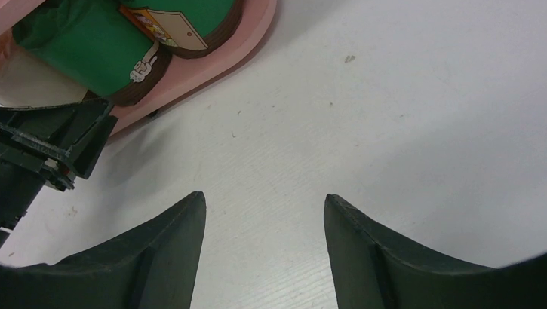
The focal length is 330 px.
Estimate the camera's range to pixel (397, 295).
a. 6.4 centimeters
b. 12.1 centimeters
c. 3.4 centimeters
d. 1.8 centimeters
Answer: a.
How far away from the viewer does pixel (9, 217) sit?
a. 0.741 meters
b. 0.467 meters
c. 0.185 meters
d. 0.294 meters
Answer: d.
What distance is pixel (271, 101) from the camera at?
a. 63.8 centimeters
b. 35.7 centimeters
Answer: b.
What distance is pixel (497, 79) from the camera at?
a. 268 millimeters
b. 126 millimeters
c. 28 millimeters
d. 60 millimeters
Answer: a.
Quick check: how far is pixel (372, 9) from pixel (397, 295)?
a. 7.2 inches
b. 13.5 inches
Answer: b.
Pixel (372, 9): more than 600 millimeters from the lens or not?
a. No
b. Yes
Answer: a.
